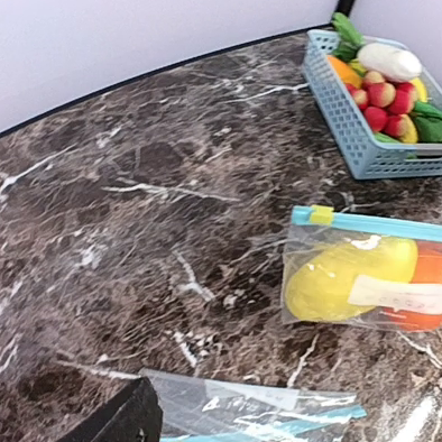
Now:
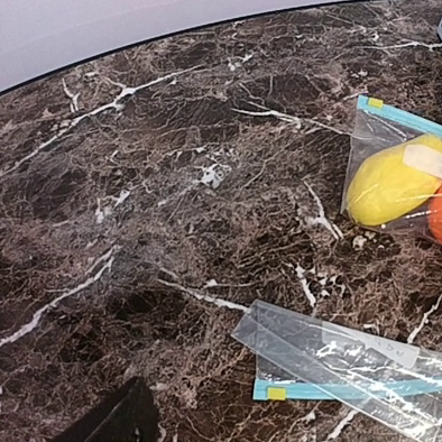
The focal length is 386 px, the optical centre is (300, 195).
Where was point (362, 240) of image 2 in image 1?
[233, 298]
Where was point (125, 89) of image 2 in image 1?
[6, 178]
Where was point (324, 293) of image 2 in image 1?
[203, 353]
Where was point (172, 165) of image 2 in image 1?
[55, 251]
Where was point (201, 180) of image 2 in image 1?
[81, 262]
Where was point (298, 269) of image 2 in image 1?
[177, 335]
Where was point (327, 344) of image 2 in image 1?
[211, 400]
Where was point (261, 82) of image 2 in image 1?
[129, 156]
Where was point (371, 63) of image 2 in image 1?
[234, 117]
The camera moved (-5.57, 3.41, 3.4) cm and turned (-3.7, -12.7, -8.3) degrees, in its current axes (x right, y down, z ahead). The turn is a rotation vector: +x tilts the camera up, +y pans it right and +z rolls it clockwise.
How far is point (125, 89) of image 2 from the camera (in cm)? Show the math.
Match in image 1: (6, 178)
Lens distortion: too large to triangulate
Depth: about 41.9 cm
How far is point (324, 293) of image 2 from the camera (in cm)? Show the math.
Match in image 1: (203, 353)
Lens distortion: too large to triangulate
Depth: about 33.3 cm
